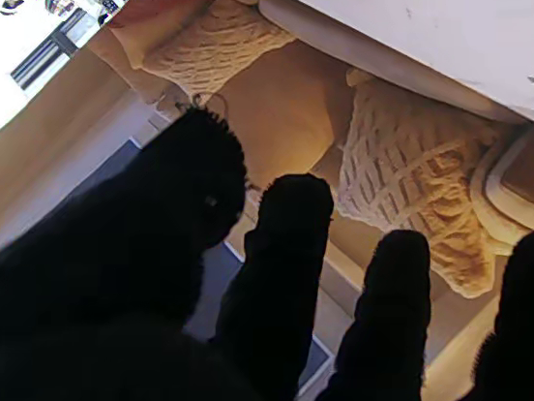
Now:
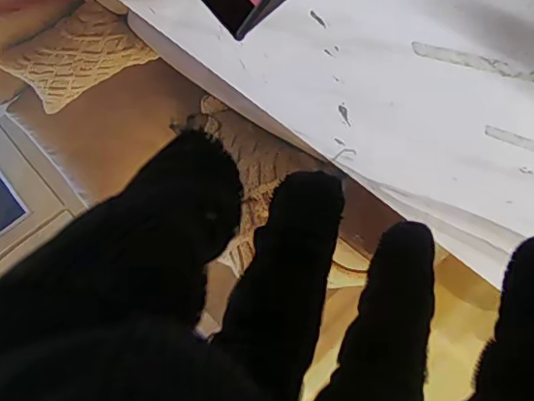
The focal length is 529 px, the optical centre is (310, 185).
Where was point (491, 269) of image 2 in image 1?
out of view
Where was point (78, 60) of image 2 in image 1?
[217, 53]
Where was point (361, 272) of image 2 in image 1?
out of view
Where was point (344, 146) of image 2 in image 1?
out of view
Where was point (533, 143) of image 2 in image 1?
out of view
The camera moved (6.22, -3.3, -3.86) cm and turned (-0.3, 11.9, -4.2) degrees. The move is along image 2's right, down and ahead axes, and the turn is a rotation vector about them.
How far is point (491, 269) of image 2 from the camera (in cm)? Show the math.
In image 1: out of view, so can't triangulate
Estimated depth ≈ 40.9 cm
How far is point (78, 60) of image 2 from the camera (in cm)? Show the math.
In image 1: (217, 53)
Lens distortion: small
Without the rotation = (217, 53) rotated by (0.3, -11.9, 4.2) degrees = (109, 31)
Shift in x = 109 - 78 = 31 px
Pixels from centre = 109 - 310 = -201 px
Depth = (focal length * move right - pixels from centre * move ahead) / shift = (529 * 6.22 - (-201) * (-3.86)) / 31 = (3290.38 - 775.86) / 31 = 2514.52 / 31 = 81.1 cm
